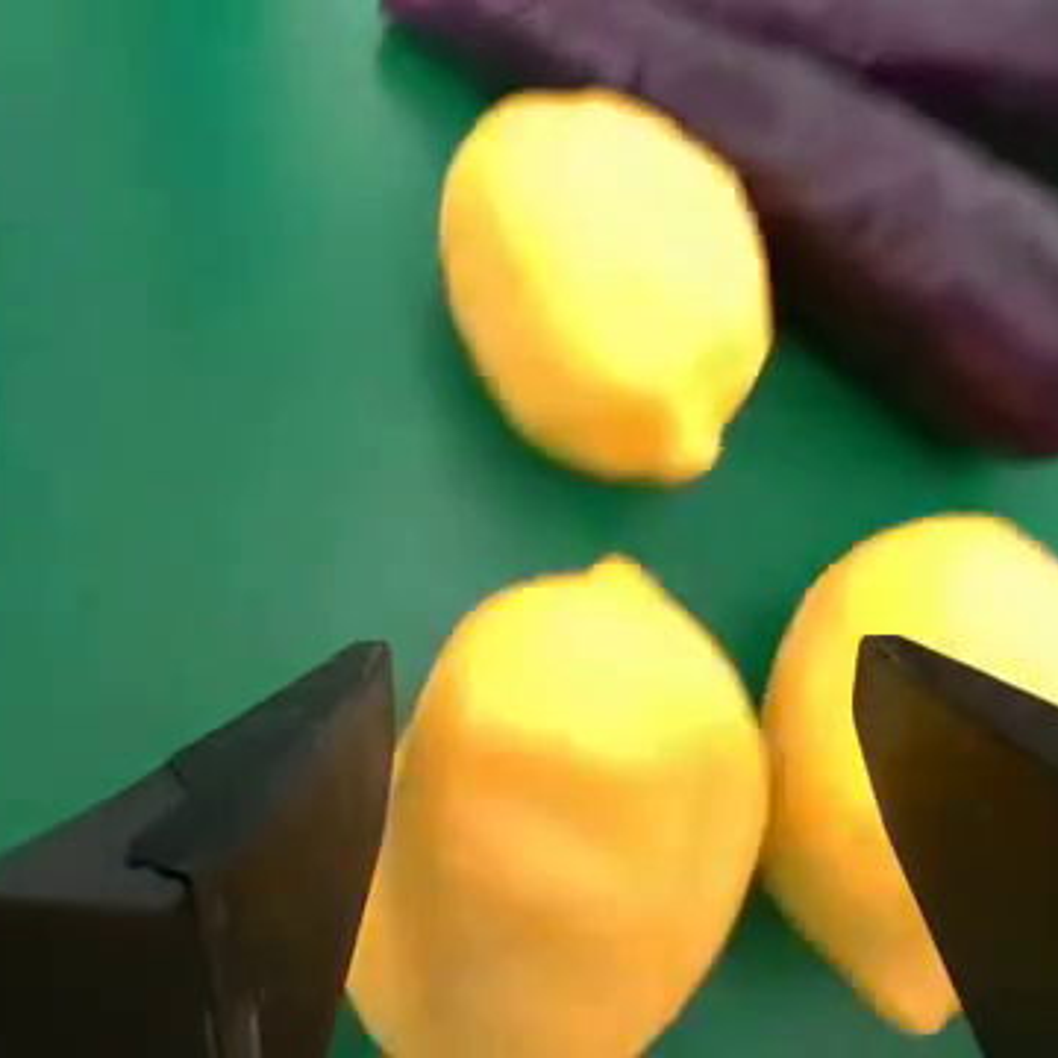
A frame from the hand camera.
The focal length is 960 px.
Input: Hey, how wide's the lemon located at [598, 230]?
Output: about 0.053 metres
